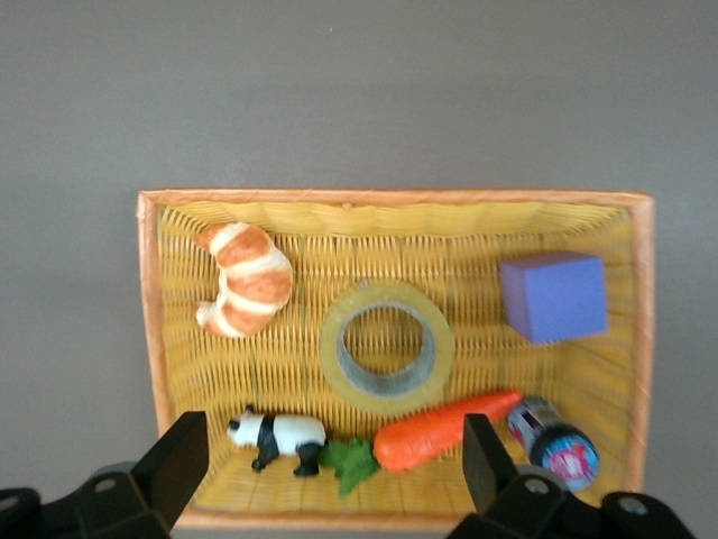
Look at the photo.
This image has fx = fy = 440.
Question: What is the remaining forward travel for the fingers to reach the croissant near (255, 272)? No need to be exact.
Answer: Approximately 19 cm

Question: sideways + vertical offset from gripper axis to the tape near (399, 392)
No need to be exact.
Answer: Right 4 cm, down 6 cm

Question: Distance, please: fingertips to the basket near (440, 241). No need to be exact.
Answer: Approximately 26 cm

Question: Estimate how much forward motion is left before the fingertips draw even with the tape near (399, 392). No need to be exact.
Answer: Approximately 21 cm

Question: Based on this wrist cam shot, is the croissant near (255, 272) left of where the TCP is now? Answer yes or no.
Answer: Yes

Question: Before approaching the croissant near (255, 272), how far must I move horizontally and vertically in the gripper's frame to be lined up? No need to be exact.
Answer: Left 8 cm, up 5 cm

